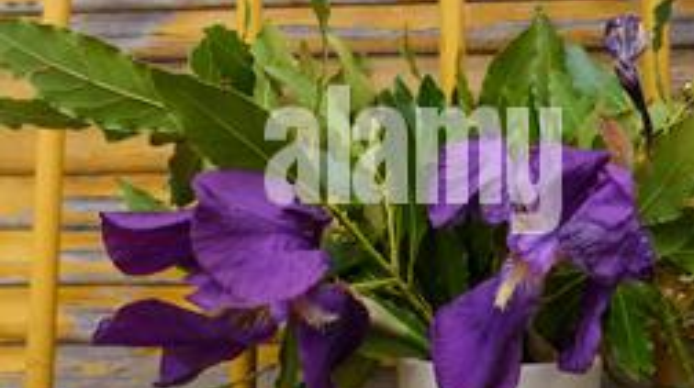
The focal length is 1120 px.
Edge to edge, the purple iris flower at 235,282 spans 10.9 cm.
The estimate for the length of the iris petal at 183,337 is 7.3 cm.
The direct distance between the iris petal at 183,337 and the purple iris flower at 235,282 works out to 6.5 cm.
